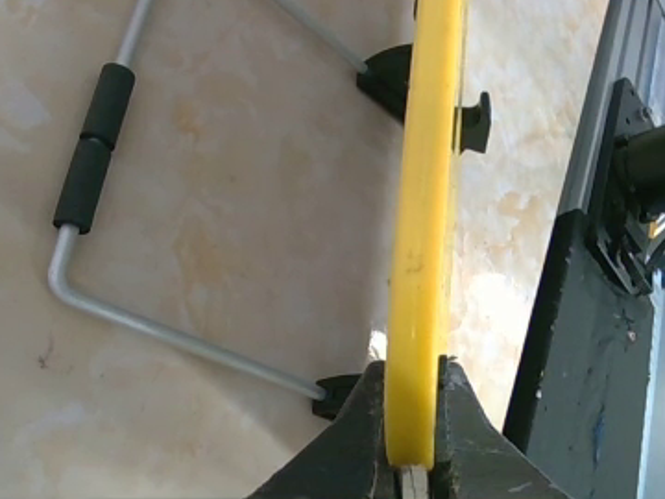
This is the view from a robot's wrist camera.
What is the depth value of point [84, 285] in cm? Answer in a sentence. Answer: The camera is separated from point [84, 285] by 21.2 cm.
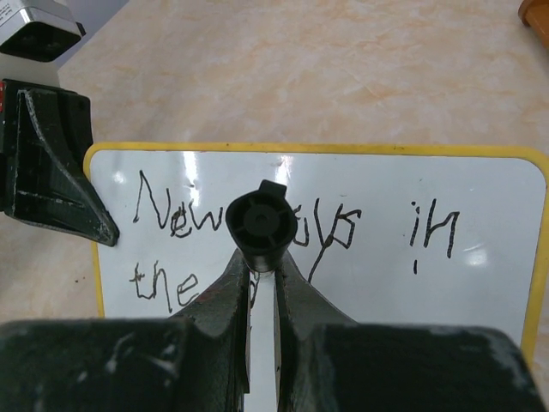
What is the depth value of point [281, 132] in cm? Answer in a sentence. Answer: The camera is separated from point [281, 132] by 40.4 cm.
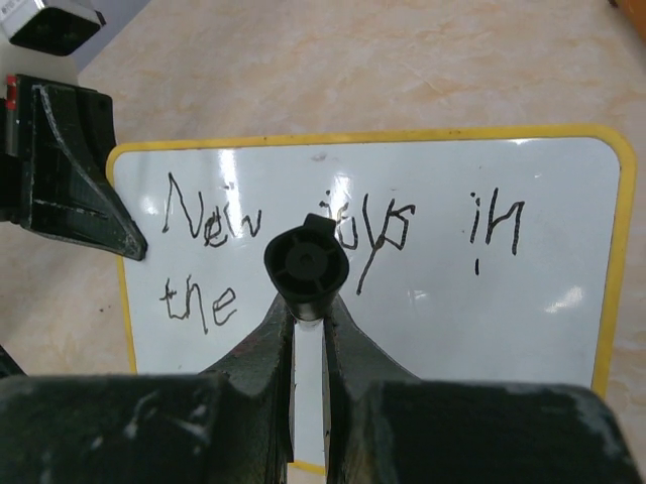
What is the depth value of point [603, 117] in cm? Answer in a sentence. Answer: The camera is separated from point [603, 117] by 33.6 cm.
